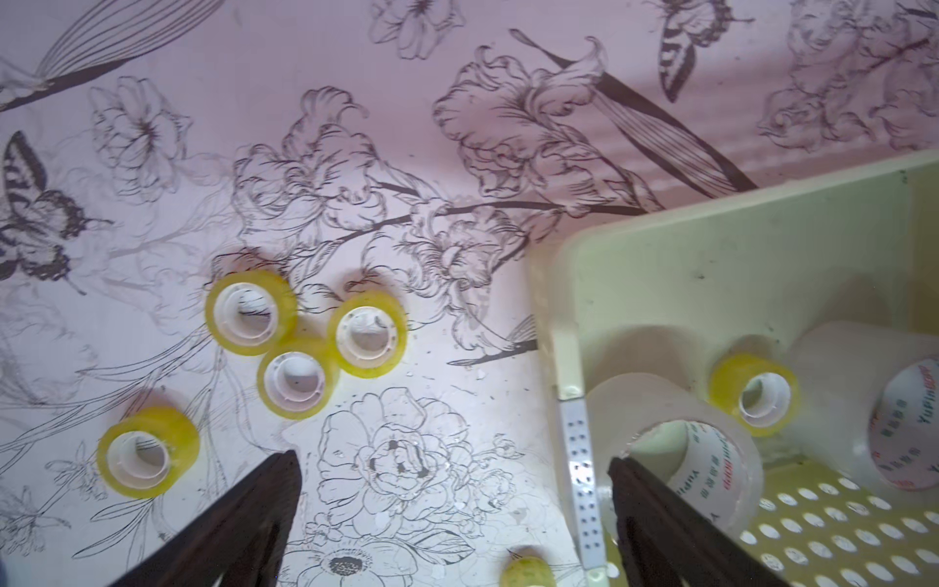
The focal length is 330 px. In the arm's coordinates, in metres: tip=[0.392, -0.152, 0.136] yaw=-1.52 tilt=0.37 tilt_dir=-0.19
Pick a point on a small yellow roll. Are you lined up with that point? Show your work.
Small yellow roll: at (754, 388)
Spot straight below the gripper: (437, 348)
Offset right in the image ≈ 0.220 m
Offset up in the image ≈ -0.030 m
Image right, in the arm's axes = (cos(yaw), sin(yaw)) = (cos(-1.52), sin(-1.52)) = (0.051, -0.999)
Image up, in the arm's axes = (-sin(yaw), cos(yaw)) = (0.999, 0.051)
Move = offset right · image right + offset up · image up = 0.220 · (0.051, -0.999) + (-0.030) · (0.999, 0.051) = (-0.019, -0.221) m
New position = tip + move = (0.392, -0.152) + (-0.019, -0.221) = (0.373, -0.373) m
Length of the move = √((-0.019)² + (-0.221)²) = 0.222 m
Lined up (within 0.02 m)? 0.222 ≥ 0.02, so no
